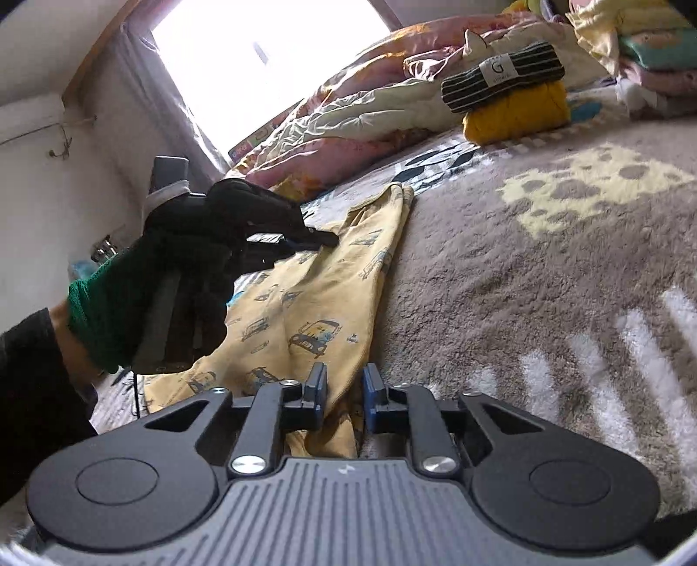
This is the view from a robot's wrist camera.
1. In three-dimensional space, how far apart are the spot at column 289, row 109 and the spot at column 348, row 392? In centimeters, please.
187.0 centimetres
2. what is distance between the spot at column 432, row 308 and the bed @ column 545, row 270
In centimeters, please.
6.6 centimetres
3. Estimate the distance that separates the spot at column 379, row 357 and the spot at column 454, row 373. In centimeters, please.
4.7 centimetres
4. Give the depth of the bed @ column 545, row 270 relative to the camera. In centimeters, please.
14.3 centimetres
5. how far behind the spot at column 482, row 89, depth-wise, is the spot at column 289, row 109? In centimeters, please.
128.3 centimetres
